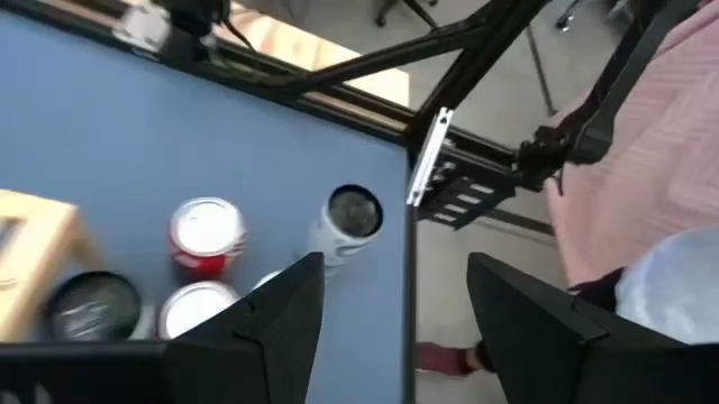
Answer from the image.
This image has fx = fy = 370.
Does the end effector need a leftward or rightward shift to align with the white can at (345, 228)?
Left.

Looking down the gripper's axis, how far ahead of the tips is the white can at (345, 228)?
Roughly 7.9 inches.

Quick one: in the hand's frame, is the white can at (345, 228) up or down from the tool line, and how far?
Down: 2.9 inches.

